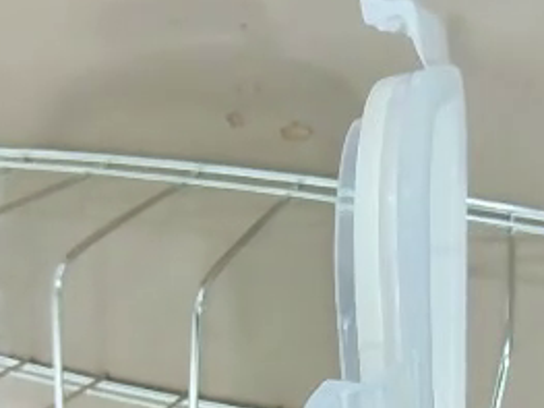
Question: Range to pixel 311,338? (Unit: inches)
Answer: Roughly 10.6 inches from the viewpoint.

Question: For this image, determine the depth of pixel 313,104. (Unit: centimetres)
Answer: It's roughly 25.6 centimetres from the lens.

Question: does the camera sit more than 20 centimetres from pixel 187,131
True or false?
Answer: true

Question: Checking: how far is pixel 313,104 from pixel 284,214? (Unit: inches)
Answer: roughly 1.6 inches

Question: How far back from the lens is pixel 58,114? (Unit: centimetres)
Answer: Close to 28.5 centimetres.

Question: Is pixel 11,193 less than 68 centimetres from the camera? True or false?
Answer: true

